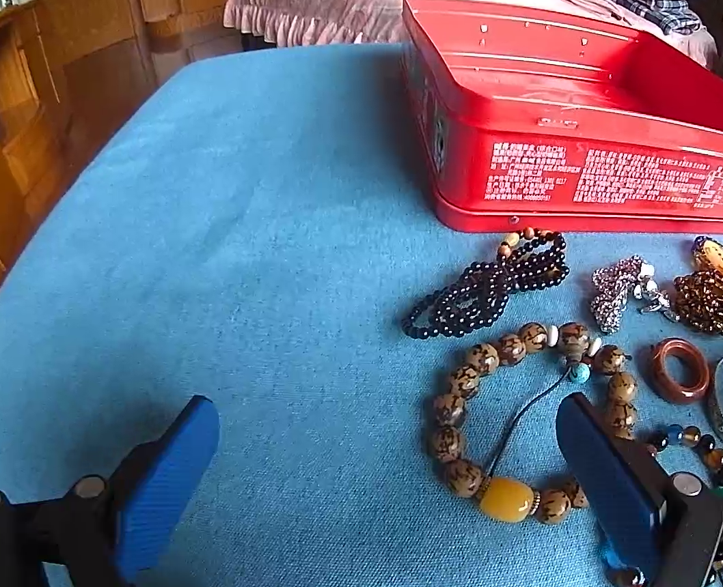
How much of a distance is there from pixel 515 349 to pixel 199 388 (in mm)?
113

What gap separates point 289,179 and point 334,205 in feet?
0.122

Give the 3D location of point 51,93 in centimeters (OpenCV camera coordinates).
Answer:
(-153.8, -94.4, 146.0)

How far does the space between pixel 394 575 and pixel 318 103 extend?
291mm

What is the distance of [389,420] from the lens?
5.24 inches

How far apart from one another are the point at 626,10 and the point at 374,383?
183.1cm

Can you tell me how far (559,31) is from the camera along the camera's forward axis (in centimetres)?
29.5

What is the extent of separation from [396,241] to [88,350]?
5.73 inches

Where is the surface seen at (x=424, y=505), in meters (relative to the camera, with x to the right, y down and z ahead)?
(0.018, 0.064, 0.114)

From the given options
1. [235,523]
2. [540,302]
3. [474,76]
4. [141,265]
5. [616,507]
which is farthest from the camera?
[474,76]

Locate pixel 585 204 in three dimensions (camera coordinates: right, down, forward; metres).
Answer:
(0.105, -0.042, 0.175)

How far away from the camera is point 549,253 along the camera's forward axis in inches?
6.45

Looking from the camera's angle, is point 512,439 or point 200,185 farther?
point 200,185

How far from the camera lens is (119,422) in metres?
0.132

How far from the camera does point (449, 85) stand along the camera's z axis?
153 millimetres

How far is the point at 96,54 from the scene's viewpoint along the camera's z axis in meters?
2.608

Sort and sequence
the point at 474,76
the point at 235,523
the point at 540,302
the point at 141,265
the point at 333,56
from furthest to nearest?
1. the point at 333,56
2. the point at 474,76
3. the point at 141,265
4. the point at 540,302
5. the point at 235,523

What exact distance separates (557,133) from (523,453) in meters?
0.122

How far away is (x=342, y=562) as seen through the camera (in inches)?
4.07

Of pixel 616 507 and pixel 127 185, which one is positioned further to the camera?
pixel 127 185

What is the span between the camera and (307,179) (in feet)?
0.727

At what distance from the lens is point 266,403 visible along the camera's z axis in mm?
138

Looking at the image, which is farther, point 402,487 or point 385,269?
point 385,269
